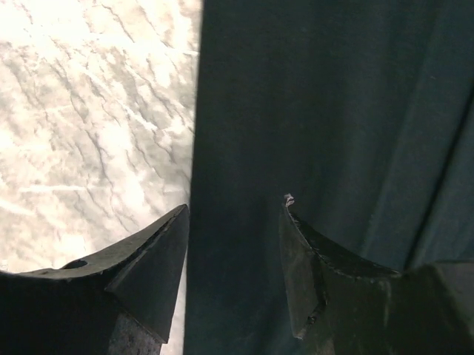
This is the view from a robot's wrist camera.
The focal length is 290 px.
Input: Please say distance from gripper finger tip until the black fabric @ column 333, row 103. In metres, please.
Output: 0.083 m
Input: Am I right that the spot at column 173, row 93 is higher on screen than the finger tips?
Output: yes
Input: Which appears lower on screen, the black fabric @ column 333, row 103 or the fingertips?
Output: the fingertips
